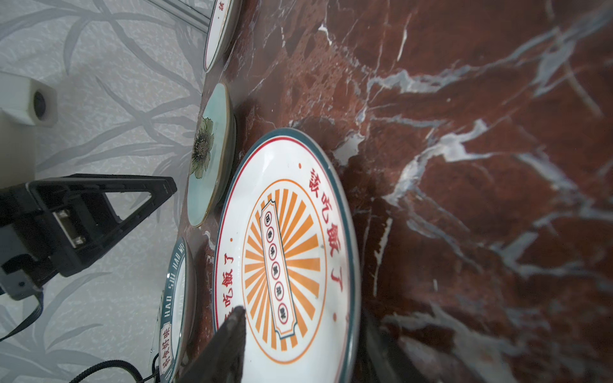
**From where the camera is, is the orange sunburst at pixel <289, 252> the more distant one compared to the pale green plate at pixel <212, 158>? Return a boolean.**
False

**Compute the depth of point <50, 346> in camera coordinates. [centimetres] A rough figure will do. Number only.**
50

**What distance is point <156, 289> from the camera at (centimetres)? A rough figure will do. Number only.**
61

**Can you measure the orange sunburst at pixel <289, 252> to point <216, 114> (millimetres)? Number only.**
284

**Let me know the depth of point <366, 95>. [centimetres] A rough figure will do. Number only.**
12

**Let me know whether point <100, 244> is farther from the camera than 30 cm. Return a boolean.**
False

